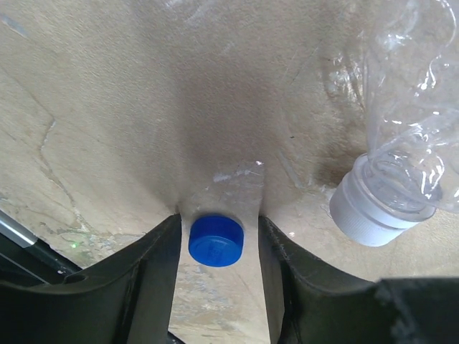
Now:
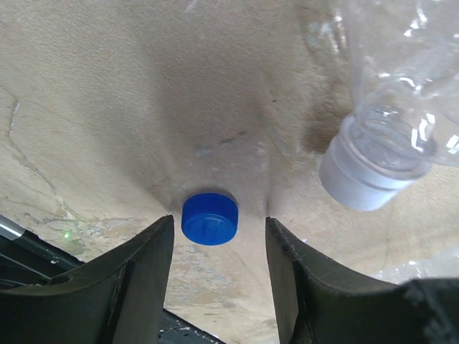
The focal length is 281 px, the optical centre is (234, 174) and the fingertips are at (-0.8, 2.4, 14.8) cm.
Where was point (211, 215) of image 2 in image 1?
[219, 238]
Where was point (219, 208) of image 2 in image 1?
[227, 231]
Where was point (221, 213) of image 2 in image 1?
[228, 237]
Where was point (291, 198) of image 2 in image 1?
[299, 227]
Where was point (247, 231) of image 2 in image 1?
[253, 255]
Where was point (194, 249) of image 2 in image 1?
[200, 269]
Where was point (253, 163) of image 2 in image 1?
[266, 192]
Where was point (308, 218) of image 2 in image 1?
[314, 247]
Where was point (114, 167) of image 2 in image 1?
[134, 186]
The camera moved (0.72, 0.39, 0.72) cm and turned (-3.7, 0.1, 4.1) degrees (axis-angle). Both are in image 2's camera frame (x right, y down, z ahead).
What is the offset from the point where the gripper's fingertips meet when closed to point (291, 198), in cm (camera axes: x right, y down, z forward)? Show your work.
Same point in image 1: (299, 227)
Lens distortion: small
Without the rotation = (299, 227) rotated by (3.7, -0.1, -4.1) degrees = (301, 204)
Parallax in x = 301 - 291 = 10 px
Pixels from centre = 301 - 234 = 67 px
Depth = (focal length * move right - pixels from centre * move ahead) / parallax = (281 * 0.72 - 67 * 0.72) / 10 = (202.32 - 48.24) / 10 = 154.08 / 10 = 15.4 cm
Right of the camera = (x - centre x) * depth / focal length = (291 - 234) * 15.4 / 281 = 3.1 cm
Down from the camera = (y - centre y) * depth / focal length = (198 - 174) * 15.4 / 281 = 1.3 cm
Offset = (right, down, depth) - fingertips = (3.1, 1.3, 15.4) - (-0.8, 2.4, 14.8) = (3.9, -1.1, 0.6) cm
Would closing now pinch that exact spot? maybe
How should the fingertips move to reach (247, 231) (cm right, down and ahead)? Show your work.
Same point in image 1: (253, 255)
Lens distortion: small, but the parallax is too slight for a reliable depth
Depth ~ 16.5 cm
Right of the camera = (x - centre x) * depth / focal length = (247 - 234) * 16.5 / 281 = 0.8 cm
Down from the camera = (y - centre y) * depth / focal length = (231 - 174) * 16.5 / 281 = 3.3 cm
Offset = (right, down, depth) - fingertips = (0.8, 3.3, 16.5) - (-0.8, 2.4, 14.8) = (1.6, 0.9, 1.7) cm
Would closing now pinch that exact spot? no
